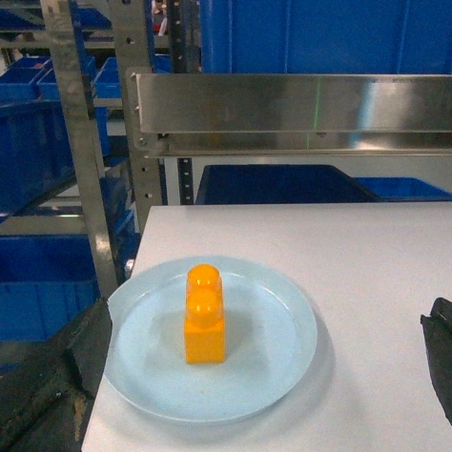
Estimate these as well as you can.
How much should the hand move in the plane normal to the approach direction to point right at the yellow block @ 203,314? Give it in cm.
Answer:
2.8 cm to the left, then 12.6 cm down
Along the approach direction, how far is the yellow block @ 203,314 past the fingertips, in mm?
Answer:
138 mm
